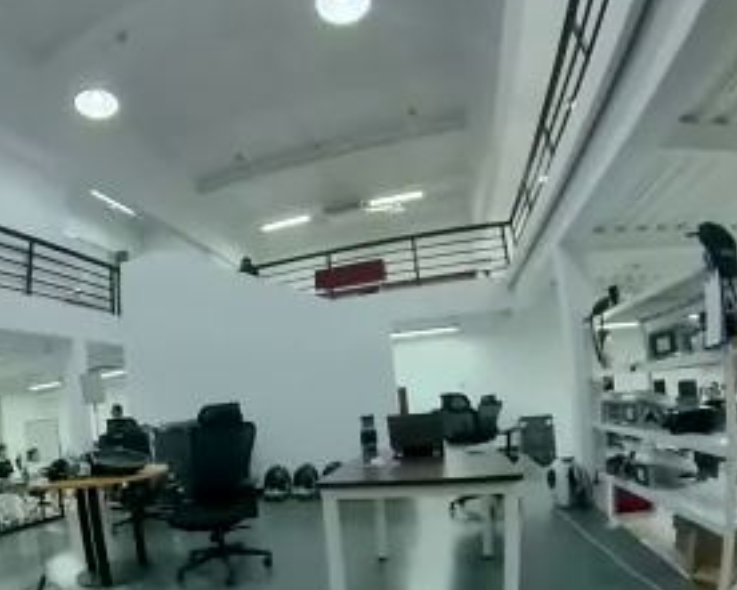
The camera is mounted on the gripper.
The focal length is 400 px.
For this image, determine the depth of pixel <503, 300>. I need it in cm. 593.6 cm
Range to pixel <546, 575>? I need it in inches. 68.7 in
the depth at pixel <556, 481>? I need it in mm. 2975 mm
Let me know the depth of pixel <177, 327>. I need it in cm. 507.7 cm
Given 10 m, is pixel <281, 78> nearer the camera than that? yep
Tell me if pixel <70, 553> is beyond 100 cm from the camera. yep
